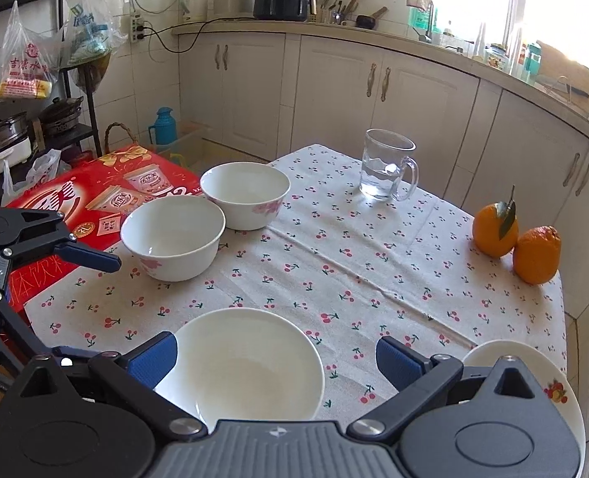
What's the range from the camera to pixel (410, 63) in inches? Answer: 37.8 inches
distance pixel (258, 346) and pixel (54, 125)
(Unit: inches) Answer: 55.4 inches
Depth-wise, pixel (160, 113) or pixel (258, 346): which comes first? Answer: pixel (258, 346)
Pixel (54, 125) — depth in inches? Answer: 39.2 inches
